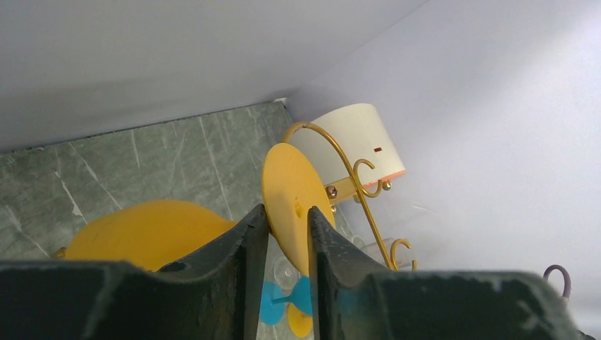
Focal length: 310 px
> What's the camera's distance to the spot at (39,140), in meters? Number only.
0.372
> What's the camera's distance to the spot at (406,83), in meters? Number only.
0.761
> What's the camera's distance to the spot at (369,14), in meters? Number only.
0.586
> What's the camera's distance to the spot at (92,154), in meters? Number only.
0.416
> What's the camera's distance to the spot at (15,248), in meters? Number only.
0.321
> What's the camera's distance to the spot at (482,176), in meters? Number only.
0.747
